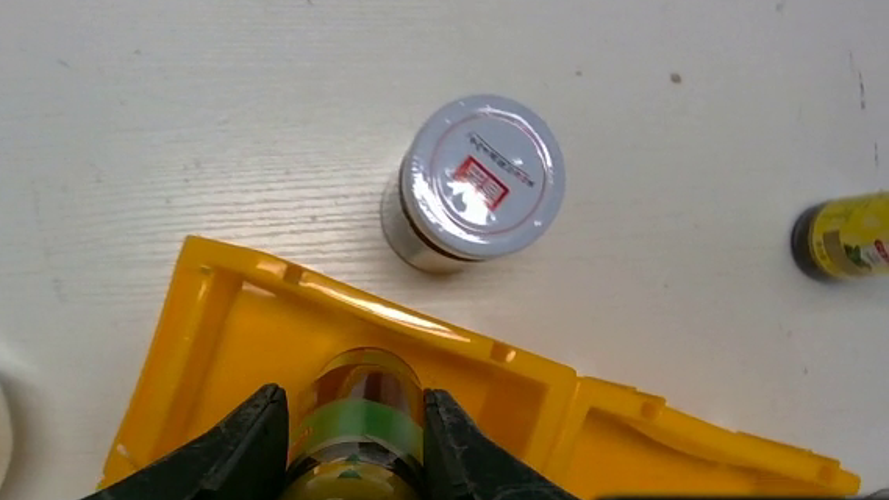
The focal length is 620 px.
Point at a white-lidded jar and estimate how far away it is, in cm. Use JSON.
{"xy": [480, 171], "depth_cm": 22.9}
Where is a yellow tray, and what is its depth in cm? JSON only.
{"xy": [252, 319], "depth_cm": 31.5}
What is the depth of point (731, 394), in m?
0.34
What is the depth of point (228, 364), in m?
0.31
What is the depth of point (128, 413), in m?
0.28
